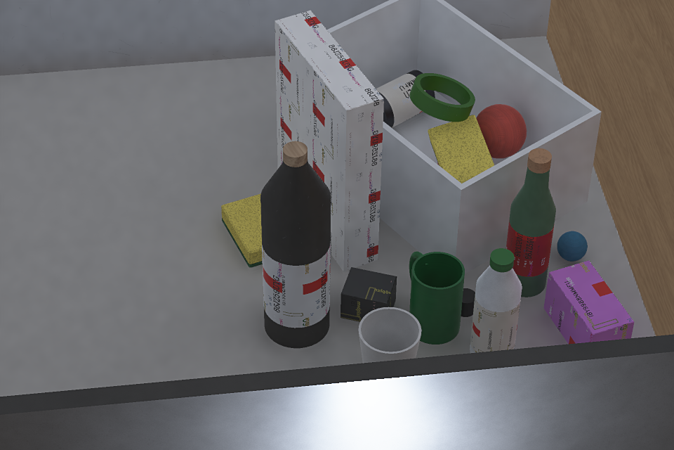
Prompt: Is the separation between the bottle at (496, 305) and the camera under 3 m?
A. No B. Yes
Response: B.

Prompt: Under 1 m from the camera, the ball at (572, 246)?
A. No B. Yes
Response: A.

Prompt: For this image, determine the depth of the box at (366, 293).
A. 2.18 m B. 1.35 m C. 0.83 m
Response: A.

Prompt: The surface at (45, 409) is how far from the camera?
A. 0.66 m B. 2.89 m C. 1.38 m
Response: C.

Prompt: How far does the surface at (300, 52) lie from the point of view of this shot?
A. 0.46 m B. 2.16 m C. 1.00 m
Response: B.

Prompt: Estimate the distance between the camera and the surface at (187, 48).
A. 0.56 m B. 2.63 m C. 1.21 m
Response: B.

Prompt: What's the distance between the box at (366, 293) and the surface at (300, 52)?
A. 0.33 m B. 0.18 m C. 0.09 m
Response: A.

Prompt: Give me the range from the camera to the surface at (409, 183).
A. 1.26 m B. 2.25 m C. 0.70 m
Response: B.

